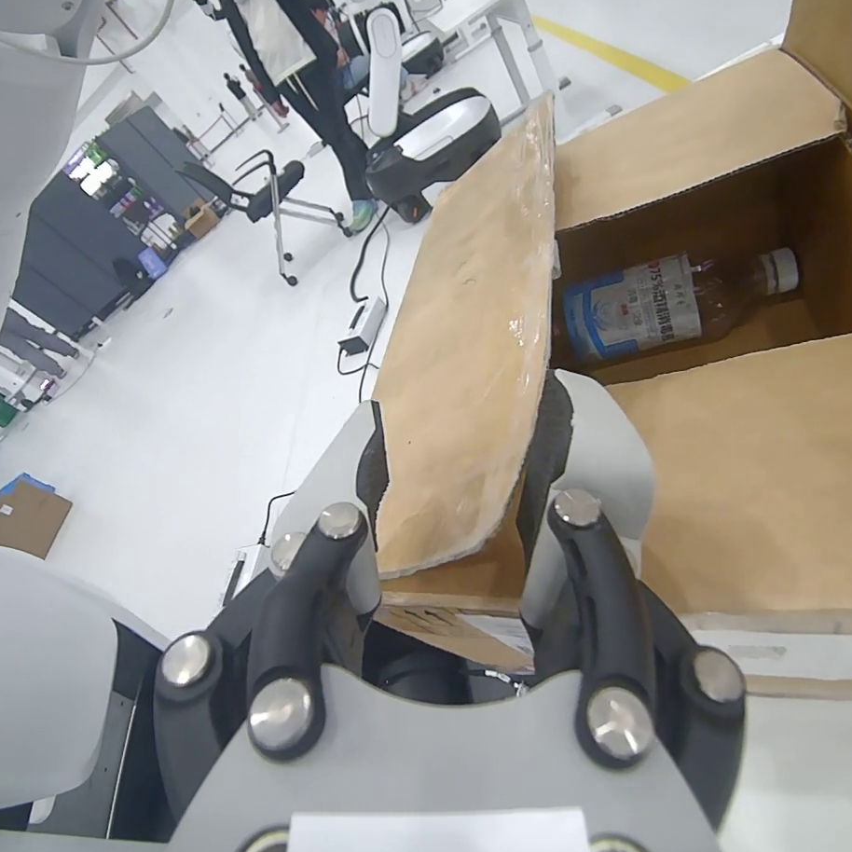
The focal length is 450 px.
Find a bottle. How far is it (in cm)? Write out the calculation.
Position in the image: (669, 300)
Endpoints: (565, 319), (798, 280)
Span in pixels = √((798 - 565)² + (319 - 280)²) = 236 px
Actual span ≈ 15.9 cm
Depth = focal length × actual span / span in pixels = 450 × 15.9 / 236 = 30.3 cm
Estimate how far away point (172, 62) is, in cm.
480.7
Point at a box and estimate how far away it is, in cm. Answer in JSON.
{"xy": [27, 519], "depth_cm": 215.0}
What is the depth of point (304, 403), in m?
1.82
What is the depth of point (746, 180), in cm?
26.9
